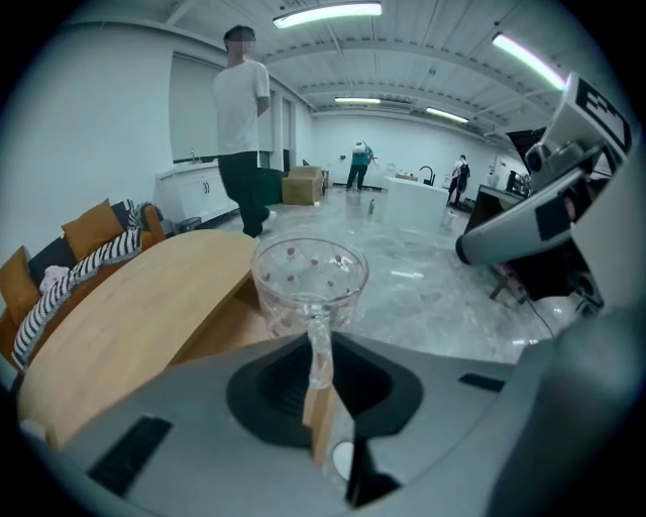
- From this vantage point, how far off is pixel x=280, y=121?
[1] 5.64m
[2] 2.82m
[3] 11.28m
- 2
- Where along the depth axis is pixel x=308, y=180, counting from the camera?
[1] 1.17m
[2] 2.37m
[3] 4.76m
- 2
- For the log: distance between pixel x=431, y=182 and pixel x=288, y=153?
[1] 2.01m
[2] 1.06m
[3] 7.21m
[4] 3.81m
- 4
- depth of pixel x=431, y=182
[1] 0.48m
[2] 0.97m
[3] 0.24m
[4] 1.93m
- 4
- Of pixel x=365, y=179 and pixel x=288, y=153, which is a longer way from the camera?
[1] pixel x=288, y=153
[2] pixel x=365, y=179
- 2
- How much distance separates the camera from pixel x=411, y=175?
[1] 4.33m
[2] 2.45m
- 1
- I want to know how far pixel x=341, y=147 is from the camera.
[1] 2.33m
[2] 4.60m
- 2
